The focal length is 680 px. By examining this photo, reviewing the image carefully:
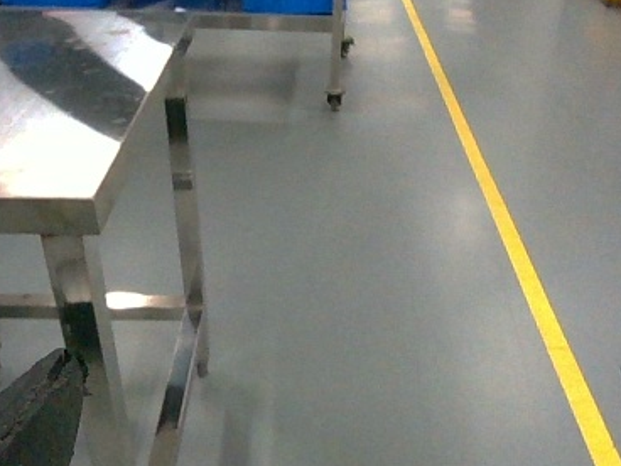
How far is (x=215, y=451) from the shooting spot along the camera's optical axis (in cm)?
132.0

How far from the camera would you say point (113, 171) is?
62.9cm

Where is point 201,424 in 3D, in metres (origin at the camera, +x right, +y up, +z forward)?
(-0.221, -0.386, 1.373)

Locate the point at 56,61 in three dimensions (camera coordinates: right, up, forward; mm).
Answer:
(-338, 228, 884)

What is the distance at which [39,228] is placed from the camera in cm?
58.1

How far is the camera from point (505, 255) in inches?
76.70

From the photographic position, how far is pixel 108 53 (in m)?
0.918

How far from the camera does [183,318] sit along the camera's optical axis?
1.384m

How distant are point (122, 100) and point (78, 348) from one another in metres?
0.283

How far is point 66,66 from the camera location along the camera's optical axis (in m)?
0.863

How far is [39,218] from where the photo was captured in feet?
1.891

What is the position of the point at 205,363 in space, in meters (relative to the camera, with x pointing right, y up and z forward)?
(-0.235, -0.290, 1.505)

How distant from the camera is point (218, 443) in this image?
4.385ft
